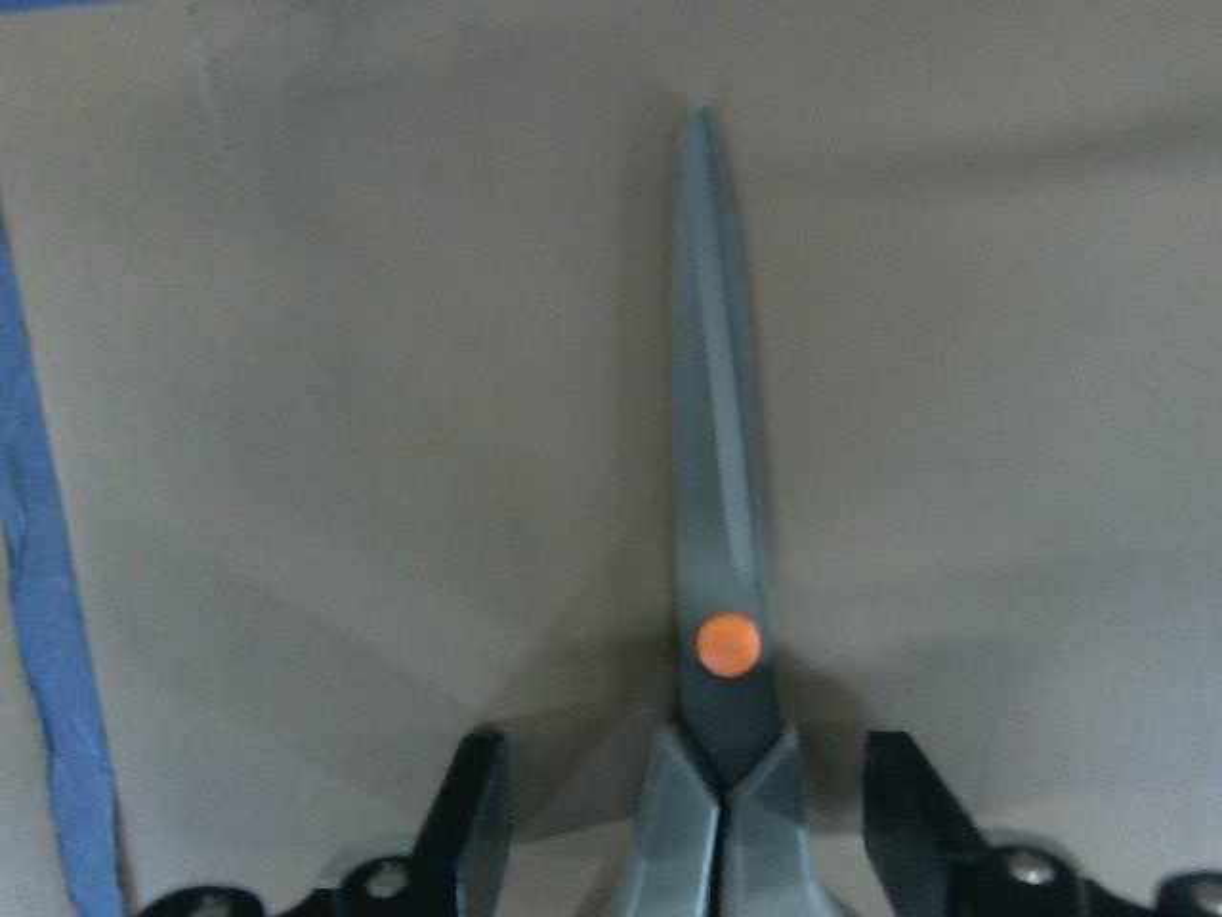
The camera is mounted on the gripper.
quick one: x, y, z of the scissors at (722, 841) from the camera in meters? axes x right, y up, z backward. 0.017, -0.063, -0.144
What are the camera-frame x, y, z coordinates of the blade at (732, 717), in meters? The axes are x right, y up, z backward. 0.018, -0.042, -0.142
